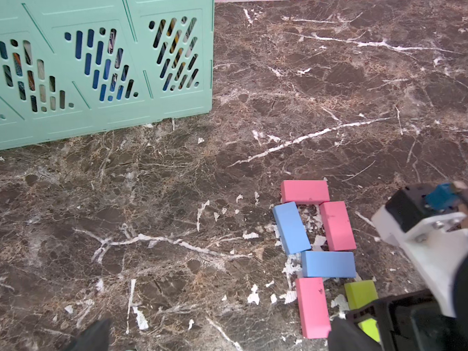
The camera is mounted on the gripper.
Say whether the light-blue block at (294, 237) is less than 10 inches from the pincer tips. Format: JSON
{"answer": true}
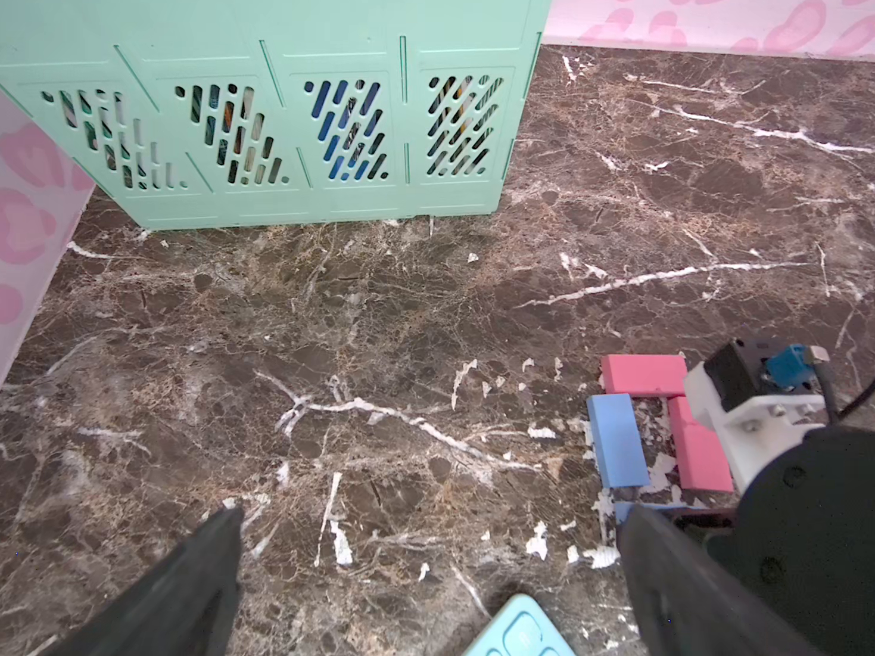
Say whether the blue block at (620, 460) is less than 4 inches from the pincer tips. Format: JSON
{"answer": false}
